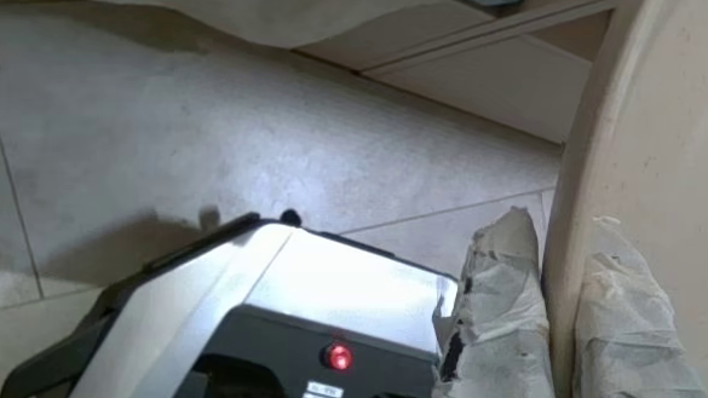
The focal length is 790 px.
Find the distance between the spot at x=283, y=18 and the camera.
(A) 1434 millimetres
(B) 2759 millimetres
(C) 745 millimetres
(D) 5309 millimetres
C
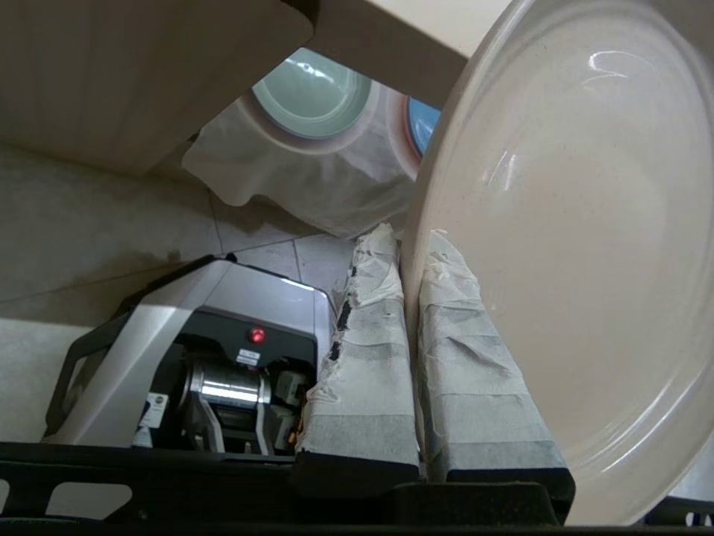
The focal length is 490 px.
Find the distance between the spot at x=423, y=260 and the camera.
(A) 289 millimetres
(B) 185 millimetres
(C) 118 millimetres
C
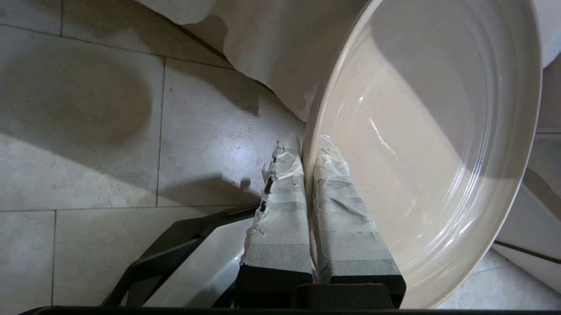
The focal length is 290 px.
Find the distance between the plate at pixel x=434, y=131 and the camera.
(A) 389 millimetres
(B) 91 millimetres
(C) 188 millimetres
C
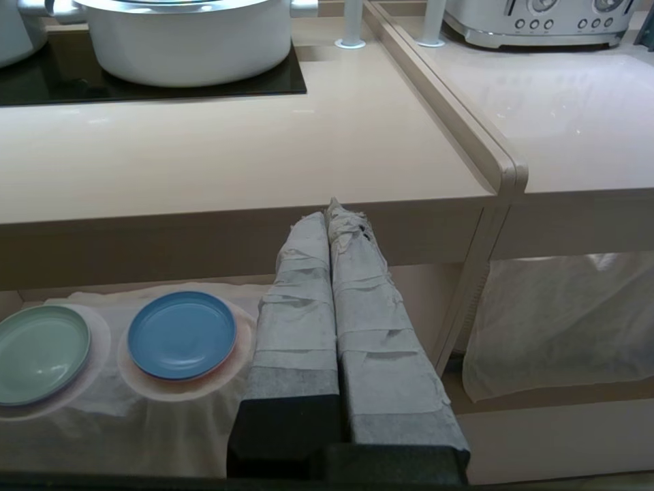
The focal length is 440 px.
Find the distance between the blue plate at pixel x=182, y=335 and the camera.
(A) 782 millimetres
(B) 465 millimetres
A
